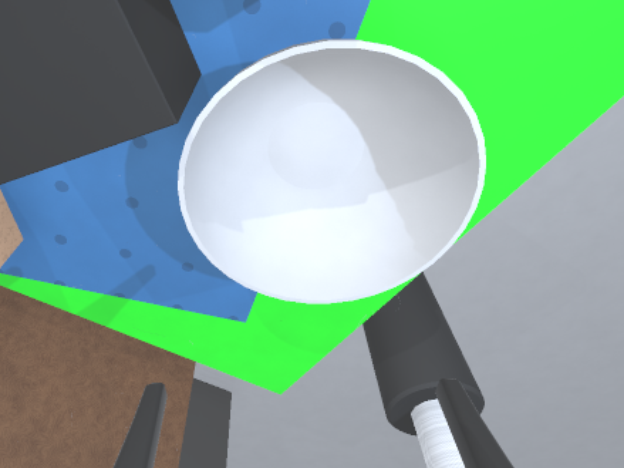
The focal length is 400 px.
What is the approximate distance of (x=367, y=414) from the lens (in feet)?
5.654

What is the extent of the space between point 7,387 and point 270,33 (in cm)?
55.7

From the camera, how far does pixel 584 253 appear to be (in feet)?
4.193

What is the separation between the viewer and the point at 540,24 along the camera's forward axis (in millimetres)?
225

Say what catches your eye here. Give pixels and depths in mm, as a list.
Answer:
- bowl [331,171]: 262 mm

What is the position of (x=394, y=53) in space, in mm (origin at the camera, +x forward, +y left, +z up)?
(165, -33, 75)

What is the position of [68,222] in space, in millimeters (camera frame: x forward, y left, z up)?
(269, 177, 8)

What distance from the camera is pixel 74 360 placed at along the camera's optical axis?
0.566 meters

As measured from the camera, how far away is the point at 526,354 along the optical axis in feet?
5.093

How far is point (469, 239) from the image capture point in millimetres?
1206

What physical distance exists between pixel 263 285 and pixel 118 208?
119 millimetres

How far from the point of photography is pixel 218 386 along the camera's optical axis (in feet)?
5.060

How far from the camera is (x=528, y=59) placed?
0.236m
